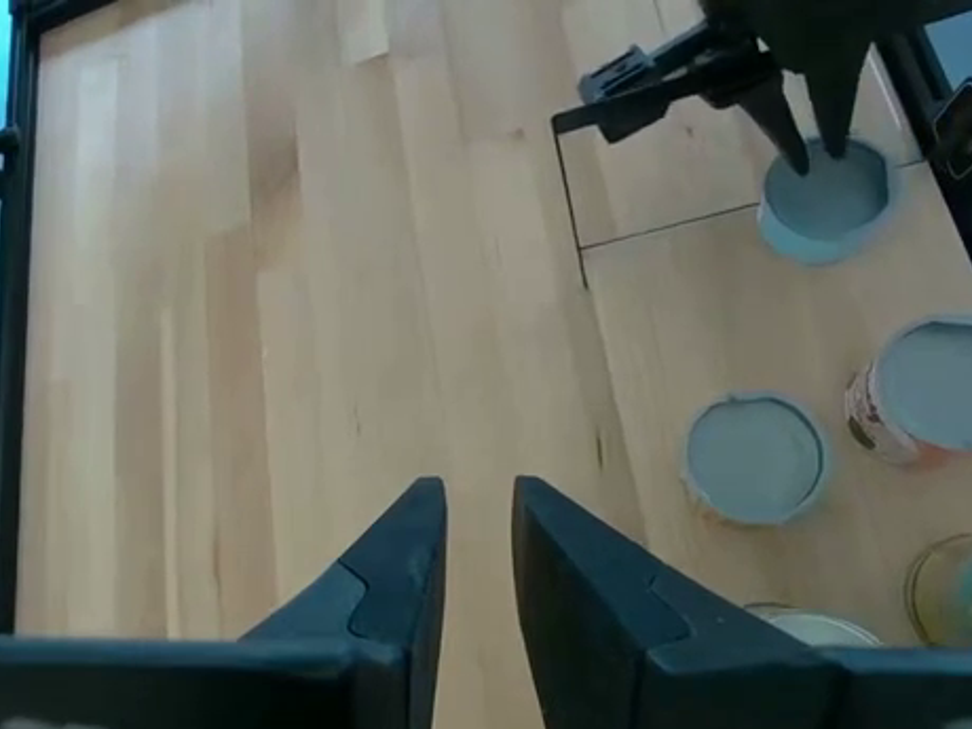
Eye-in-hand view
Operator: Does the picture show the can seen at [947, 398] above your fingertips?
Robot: yes
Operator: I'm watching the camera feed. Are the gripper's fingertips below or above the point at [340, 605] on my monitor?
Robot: above
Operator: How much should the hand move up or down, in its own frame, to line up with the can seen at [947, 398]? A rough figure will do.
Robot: 0.05 m down
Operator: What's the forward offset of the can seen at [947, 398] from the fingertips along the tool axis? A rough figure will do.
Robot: ~0.19 m
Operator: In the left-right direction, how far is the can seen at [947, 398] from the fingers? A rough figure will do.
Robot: 0.23 m right
